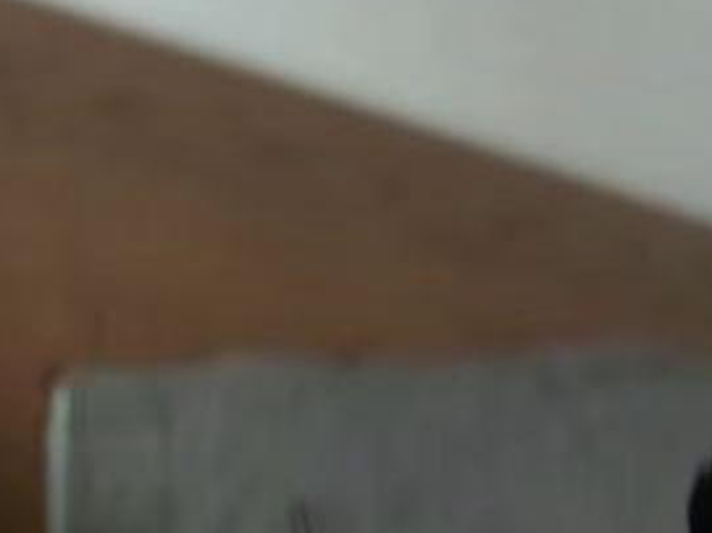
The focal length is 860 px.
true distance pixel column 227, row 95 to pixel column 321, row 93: 0.065 m
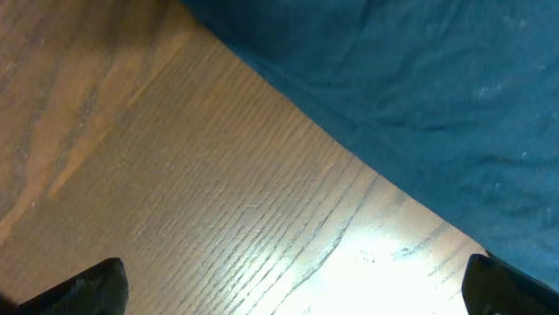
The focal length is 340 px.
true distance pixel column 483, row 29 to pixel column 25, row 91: 0.277 m
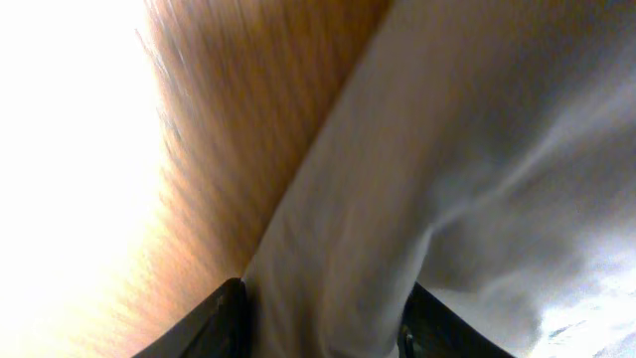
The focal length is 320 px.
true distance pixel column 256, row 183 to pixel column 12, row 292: 0.073 m
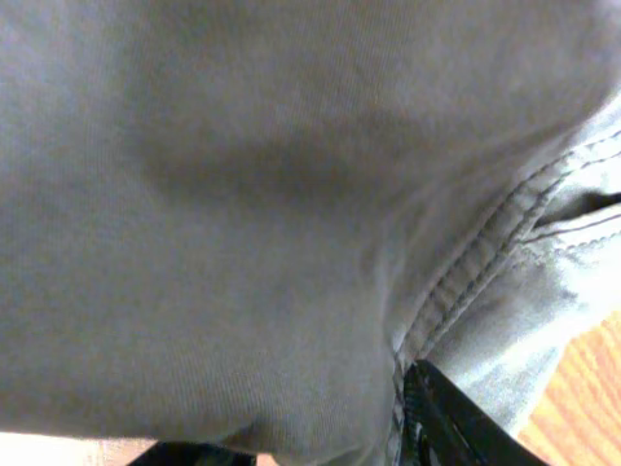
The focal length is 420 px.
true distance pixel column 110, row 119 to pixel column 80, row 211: 0.019 m
